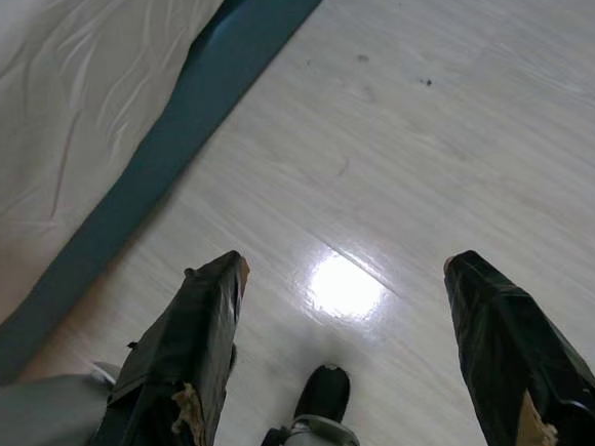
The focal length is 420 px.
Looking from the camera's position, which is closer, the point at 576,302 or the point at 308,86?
the point at 576,302

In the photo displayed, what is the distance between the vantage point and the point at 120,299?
2.331ft

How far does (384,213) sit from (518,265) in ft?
0.75

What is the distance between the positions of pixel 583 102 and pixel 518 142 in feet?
0.48

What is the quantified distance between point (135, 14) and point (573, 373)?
50.5 centimetres

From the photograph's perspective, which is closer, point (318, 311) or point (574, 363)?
point (574, 363)

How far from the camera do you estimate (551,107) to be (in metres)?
0.73

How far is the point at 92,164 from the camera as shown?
1.675 feet

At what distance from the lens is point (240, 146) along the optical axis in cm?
75.4

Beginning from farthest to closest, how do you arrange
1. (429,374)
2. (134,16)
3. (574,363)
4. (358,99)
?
(358,99) → (429,374) → (134,16) → (574,363)

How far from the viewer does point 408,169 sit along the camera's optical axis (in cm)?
71.6

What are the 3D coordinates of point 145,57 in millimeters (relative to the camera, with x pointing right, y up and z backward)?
(-179, 194, -488)

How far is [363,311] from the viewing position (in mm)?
670

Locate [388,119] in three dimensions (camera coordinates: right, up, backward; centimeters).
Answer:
(16.3, 18.6, -74.2)

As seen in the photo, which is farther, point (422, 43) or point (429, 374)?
point (422, 43)

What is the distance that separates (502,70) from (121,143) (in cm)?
66.8

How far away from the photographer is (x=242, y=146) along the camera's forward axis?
753 mm

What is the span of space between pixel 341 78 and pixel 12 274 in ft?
1.97

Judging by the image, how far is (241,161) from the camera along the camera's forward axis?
2.453 feet

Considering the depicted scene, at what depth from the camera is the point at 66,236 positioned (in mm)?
538

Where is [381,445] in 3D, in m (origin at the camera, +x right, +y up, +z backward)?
(0.128, -0.340, -0.635)

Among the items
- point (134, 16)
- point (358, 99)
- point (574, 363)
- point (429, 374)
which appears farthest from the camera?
point (358, 99)

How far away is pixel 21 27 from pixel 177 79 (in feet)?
0.76
